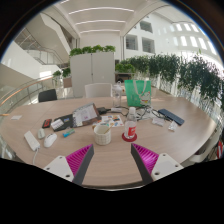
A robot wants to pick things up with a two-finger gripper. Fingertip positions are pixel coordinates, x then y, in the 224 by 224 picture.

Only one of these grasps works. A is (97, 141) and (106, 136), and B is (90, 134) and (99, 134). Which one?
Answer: B

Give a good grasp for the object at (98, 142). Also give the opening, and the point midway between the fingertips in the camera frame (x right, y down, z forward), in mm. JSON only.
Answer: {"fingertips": [[93, 137], [111, 136]], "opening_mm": 90, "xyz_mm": [-50, 125, 416]}

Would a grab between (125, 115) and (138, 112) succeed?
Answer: Yes

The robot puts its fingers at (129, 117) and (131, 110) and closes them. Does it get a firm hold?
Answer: Yes

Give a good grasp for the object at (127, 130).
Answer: [[125, 115], [137, 112]]

